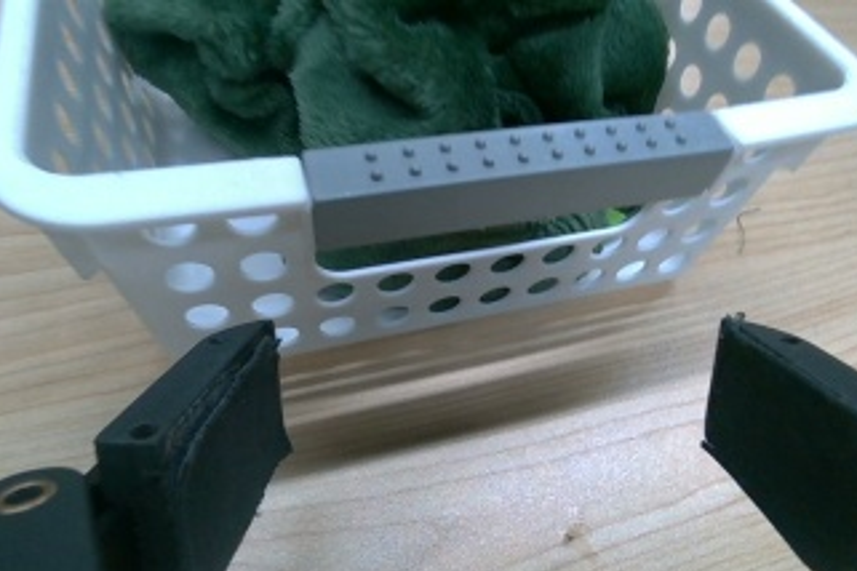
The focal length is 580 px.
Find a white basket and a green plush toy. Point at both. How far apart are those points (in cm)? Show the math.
White basket: at (182, 220), depth ≈ 8.8 cm
Green plush toy: at (295, 73), depth ≈ 12.7 cm
Gap across the image ≈ 4.0 cm
Depth gap = 12.7 − 8.8 = 3.9 cm
Total distance = √(gap across the image² + depth gap²) = √(4.0² + 3.9²) = 5.6 cm
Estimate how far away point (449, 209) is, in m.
0.100
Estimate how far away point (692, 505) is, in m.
0.147
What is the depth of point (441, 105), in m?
0.114
